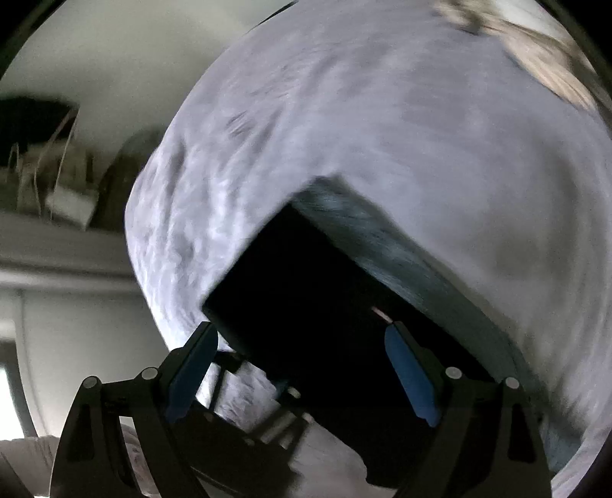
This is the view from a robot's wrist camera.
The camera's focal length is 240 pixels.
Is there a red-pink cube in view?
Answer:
nope
